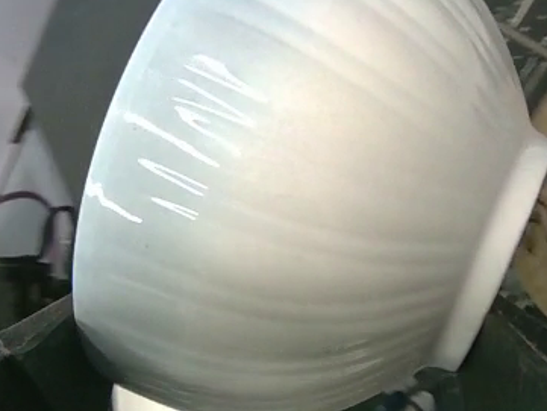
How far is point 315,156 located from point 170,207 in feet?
0.08

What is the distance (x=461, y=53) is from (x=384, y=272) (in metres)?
0.04

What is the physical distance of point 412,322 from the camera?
0.12 m

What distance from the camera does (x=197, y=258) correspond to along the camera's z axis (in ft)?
0.35

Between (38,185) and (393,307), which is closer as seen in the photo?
(393,307)

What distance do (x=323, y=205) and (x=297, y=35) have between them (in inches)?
1.04

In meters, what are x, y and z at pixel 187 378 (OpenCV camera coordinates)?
(-0.015, 0.031, 0.117)

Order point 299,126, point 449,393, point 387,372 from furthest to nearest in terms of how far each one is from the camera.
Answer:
point 449,393 > point 387,372 > point 299,126

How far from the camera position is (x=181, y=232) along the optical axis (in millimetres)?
105

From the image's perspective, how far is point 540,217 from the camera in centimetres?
18.3

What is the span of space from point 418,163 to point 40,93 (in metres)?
0.61

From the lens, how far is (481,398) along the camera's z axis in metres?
0.12

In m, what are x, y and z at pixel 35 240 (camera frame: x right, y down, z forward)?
(-0.259, 0.038, 0.738)

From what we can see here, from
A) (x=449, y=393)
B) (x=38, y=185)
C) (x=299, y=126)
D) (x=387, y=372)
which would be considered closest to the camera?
(x=299, y=126)

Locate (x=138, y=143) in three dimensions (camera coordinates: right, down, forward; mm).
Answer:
(-21, -10, 105)

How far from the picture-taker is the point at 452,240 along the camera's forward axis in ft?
0.37

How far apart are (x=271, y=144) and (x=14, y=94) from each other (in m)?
0.71

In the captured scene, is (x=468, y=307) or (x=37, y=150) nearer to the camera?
(x=468, y=307)

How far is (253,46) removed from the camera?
10.1cm

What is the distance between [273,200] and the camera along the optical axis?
10.2cm

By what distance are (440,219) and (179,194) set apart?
1.72 inches

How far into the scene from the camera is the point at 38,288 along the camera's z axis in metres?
0.51
